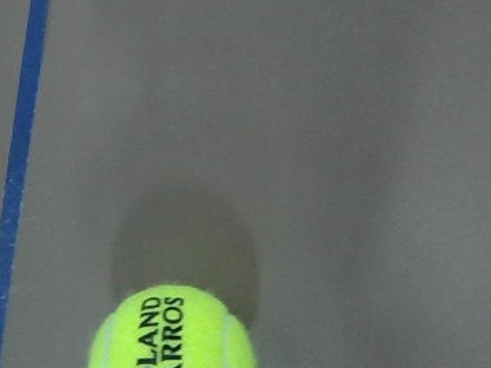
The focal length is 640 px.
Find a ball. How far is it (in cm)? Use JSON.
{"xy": [172, 356], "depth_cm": 24.0}
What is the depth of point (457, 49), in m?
0.27
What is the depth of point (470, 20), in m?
0.27
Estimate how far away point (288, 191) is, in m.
0.29
